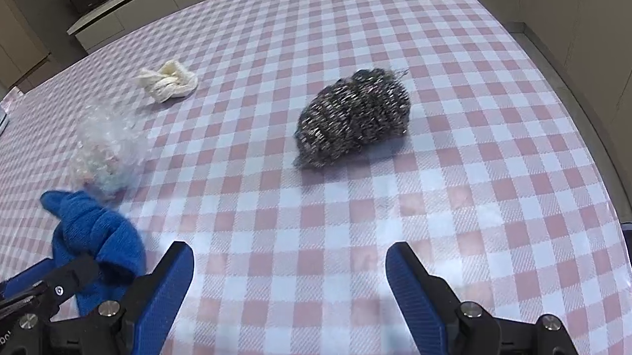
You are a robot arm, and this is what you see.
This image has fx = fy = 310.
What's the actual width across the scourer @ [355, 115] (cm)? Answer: 4.3 cm
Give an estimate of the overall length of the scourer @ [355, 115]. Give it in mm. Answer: 71 mm
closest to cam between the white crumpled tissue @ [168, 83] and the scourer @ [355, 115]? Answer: the scourer
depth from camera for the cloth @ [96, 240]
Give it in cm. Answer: 17.1 cm
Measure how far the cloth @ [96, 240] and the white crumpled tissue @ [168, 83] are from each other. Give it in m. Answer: 0.173 m
